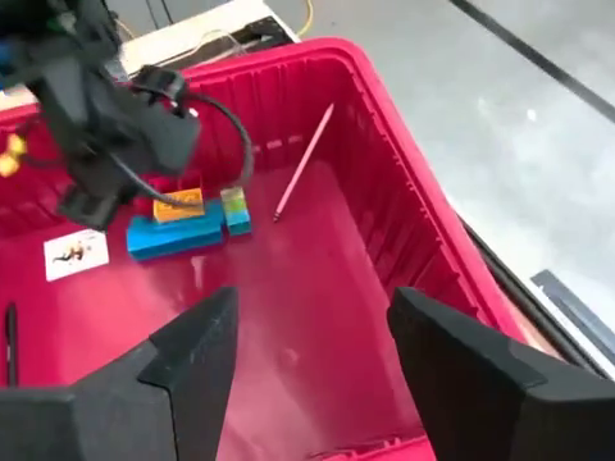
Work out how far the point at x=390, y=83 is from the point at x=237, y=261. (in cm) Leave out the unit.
156.3

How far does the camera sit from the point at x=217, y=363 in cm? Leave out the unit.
8.2

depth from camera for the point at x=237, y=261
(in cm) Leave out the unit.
55.0

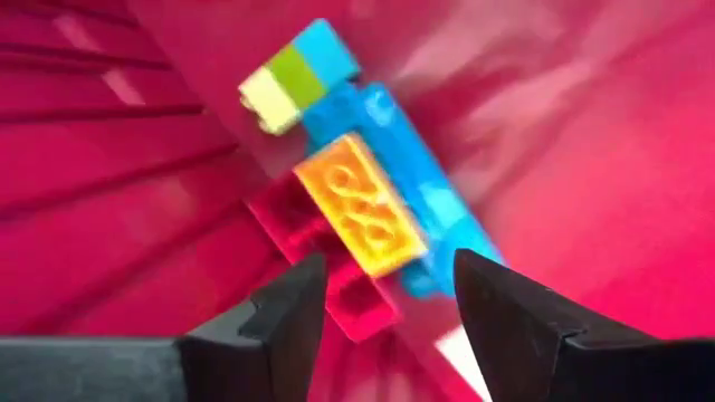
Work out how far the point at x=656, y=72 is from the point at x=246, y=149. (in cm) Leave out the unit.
25.2

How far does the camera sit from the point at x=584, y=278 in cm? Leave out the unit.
23.9

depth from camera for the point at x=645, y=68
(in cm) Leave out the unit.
20.2

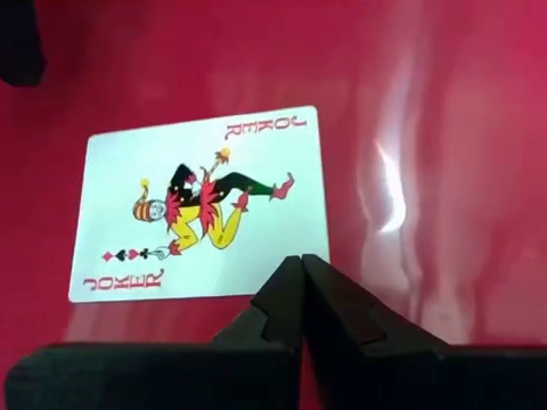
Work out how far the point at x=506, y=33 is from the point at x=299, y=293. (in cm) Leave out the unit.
11.4

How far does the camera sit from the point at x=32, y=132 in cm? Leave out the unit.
14.5

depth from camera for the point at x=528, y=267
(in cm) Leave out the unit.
10.4

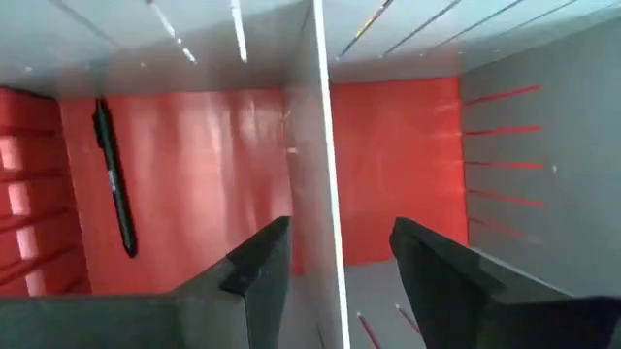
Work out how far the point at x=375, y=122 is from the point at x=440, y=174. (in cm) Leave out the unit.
8.9

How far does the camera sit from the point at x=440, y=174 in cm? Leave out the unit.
32.7

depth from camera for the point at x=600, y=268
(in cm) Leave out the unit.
21.0

